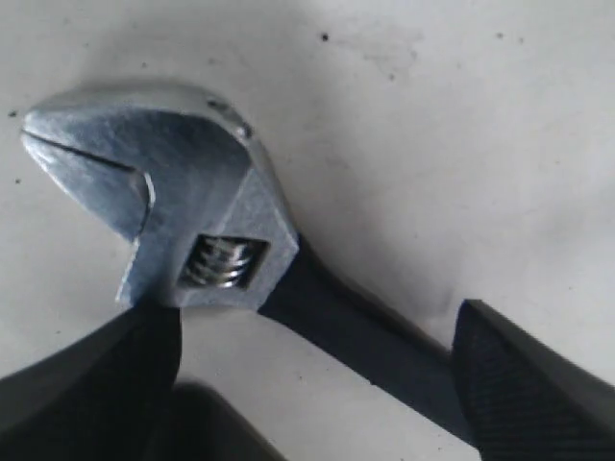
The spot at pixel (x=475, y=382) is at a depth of 4 inches.
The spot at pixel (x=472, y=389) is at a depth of 4 inches.
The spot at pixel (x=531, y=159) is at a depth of 4 inches.
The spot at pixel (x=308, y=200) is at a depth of 4 inches.
